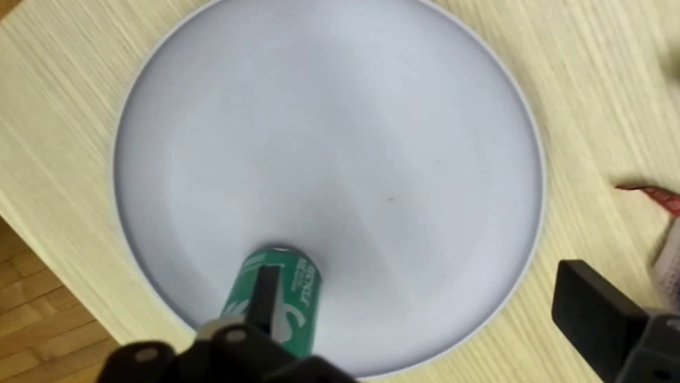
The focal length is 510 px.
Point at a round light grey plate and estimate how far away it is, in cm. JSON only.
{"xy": [329, 155], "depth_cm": 30.7}
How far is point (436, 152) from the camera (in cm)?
30.0
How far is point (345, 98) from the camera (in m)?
0.291
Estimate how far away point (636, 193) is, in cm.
30.3
